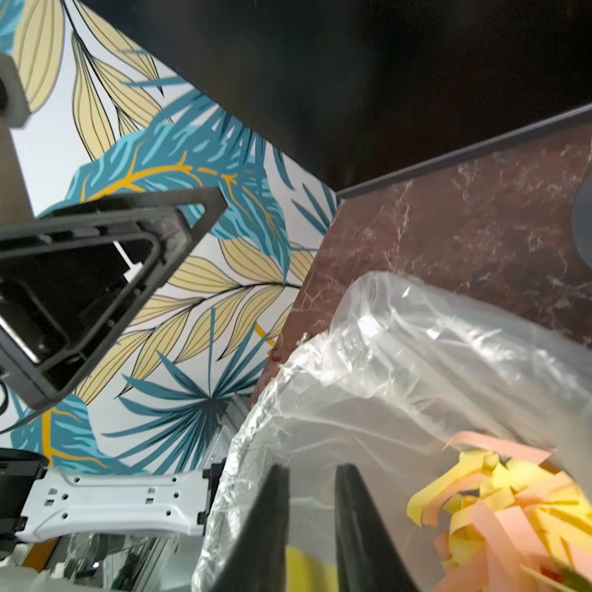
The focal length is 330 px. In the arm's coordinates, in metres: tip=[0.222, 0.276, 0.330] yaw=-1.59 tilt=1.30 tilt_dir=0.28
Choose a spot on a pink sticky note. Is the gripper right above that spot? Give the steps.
Pink sticky note: at (533, 455)
Where the gripper would land: (583, 553)
Error right in the image ≈ 0.002 m
Error up in the image ≈ 0.053 m
Image right, in the arm's axes = (cos(yaw), sin(yaw)) = (cos(-1.59), sin(-1.59)) = (-0.019, -1.000)
Image up, in the arm's axes = (-sin(yaw), cos(yaw)) = (1.000, -0.019)
Move = error right × image right + error up × image up = 0.002 × (-0.019, -1.000) + 0.053 × (1.000, -0.019) = (0.053, -0.003) m
Target = tip + move = (0.222, 0.276) + (0.053, -0.003) = (0.275, 0.273) m
Distance to move = √(0.053² + (-0.003)²) = 0.053 m
Lined up (within 0.02 m)? 0.053 ≥ 0.02, so no
